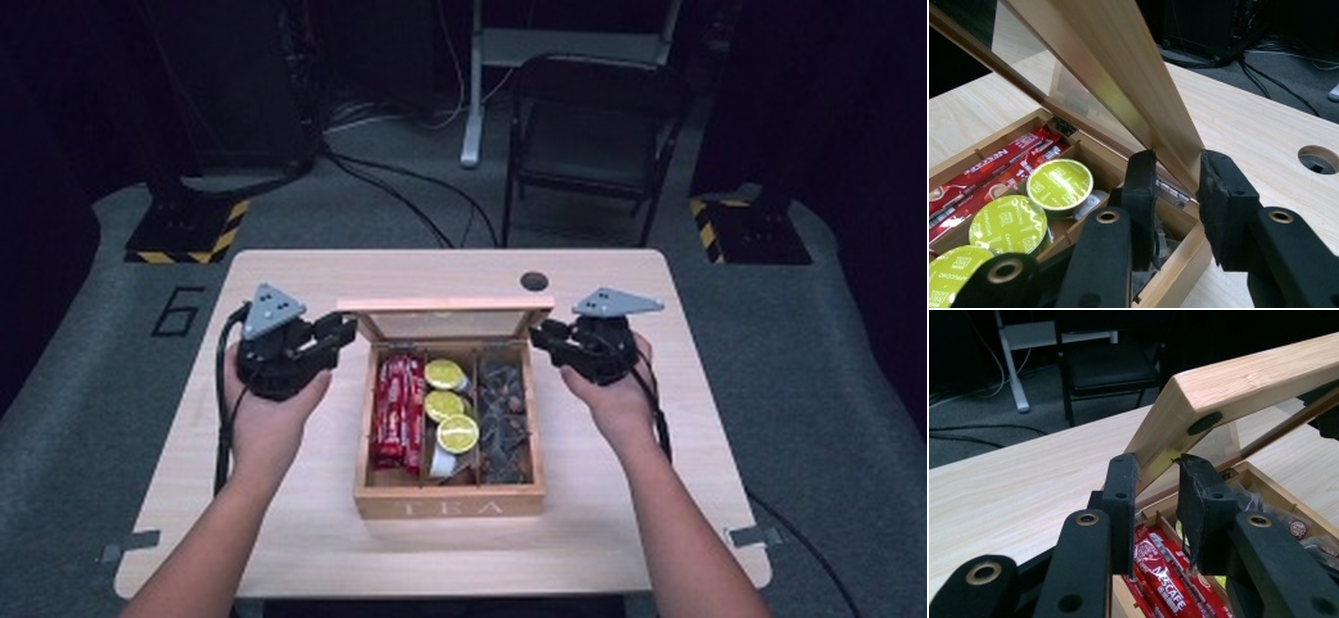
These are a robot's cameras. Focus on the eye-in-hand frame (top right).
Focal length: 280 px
Say the depth of the spot at pixel (1207, 259). Answer in mm.
=> 232
Depth to the capsules at (1060, 183), please. Answer in mm.
=> 234
Would you say the spot at pixel (1248, 245) sits under 100 mm away from the camera? Answer yes or no.
=> Yes.
Which lies at a shorter distance from the camera: the spot at pixel (1146, 236) or the spot at pixel (1234, 69)?
=> spot at pixel (1146, 236)
Quick one: depth of the spot at pixel (1017, 276) in mm?
=> 57
what is distance of the spot at pixel (1325, 235) to the camera
Answer in mm.
=> 256
distance from the spot at pixel (1316, 252) to the capsules at (1060, 183) in mm?
=> 204
